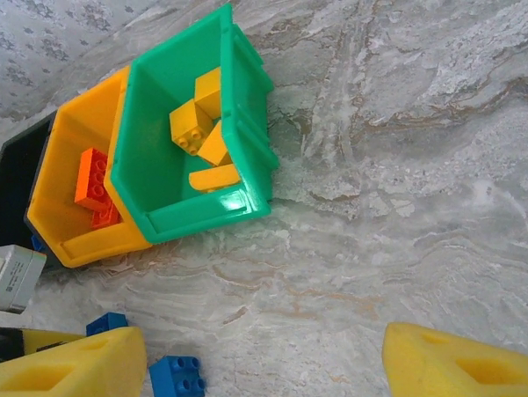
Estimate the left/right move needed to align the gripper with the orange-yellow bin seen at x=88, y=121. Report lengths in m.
The horizontal offset in the image from the tool tip to the orange-yellow bin seen at x=88, y=121 is 0.202 m to the left.

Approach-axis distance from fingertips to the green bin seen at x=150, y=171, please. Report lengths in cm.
The along-axis distance from the fingertips to the green bin seen at x=150, y=171 works out to 22.9 cm.

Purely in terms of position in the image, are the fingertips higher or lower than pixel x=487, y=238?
In the image, the fingertips appear lower than pixel x=487, y=238.

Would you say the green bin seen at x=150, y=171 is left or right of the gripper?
In the photo, the green bin seen at x=150, y=171 is found to the left of the gripper.

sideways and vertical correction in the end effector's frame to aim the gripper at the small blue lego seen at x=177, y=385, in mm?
The alignment correction needed for the small blue lego seen at x=177, y=385 in the tool frame is 59 mm to the left and 142 mm down.

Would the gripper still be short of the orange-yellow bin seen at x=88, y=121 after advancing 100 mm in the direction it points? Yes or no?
yes

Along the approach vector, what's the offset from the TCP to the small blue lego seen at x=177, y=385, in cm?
The gripper's remaining advance to be level with the small blue lego seen at x=177, y=385 is 9.7 cm.

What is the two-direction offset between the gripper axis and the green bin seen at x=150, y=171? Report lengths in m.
To line the gripper up with the green bin seen at x=150, y=171 in its own frame, it should move 0.100 m to the left and 0.028 m down.

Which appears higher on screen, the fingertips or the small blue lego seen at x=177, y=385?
The fingertips are higher in the picture.

